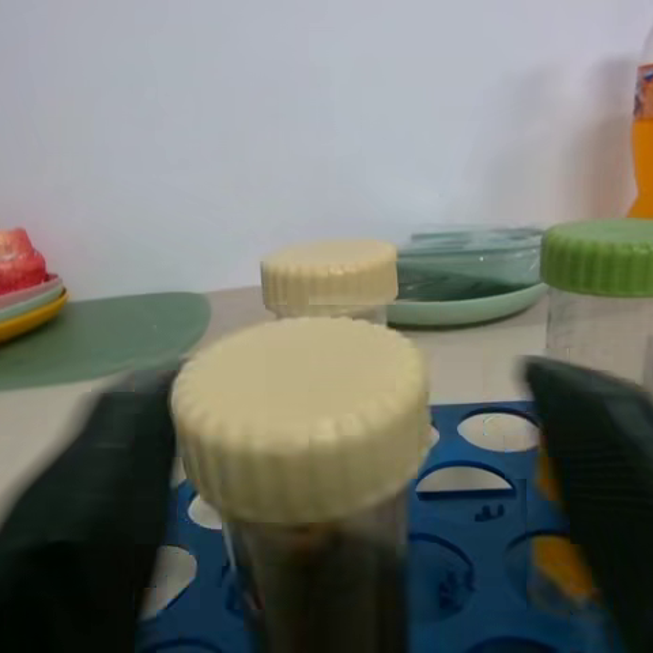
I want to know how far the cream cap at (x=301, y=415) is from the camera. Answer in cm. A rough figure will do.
7 cm
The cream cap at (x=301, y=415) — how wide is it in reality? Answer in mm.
34 mm
